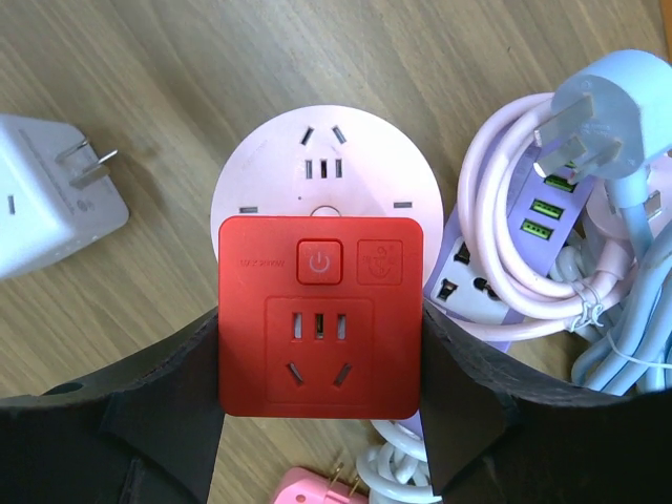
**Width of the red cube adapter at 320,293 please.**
57 mm.

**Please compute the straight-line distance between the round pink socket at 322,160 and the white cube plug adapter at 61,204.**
112 mm.

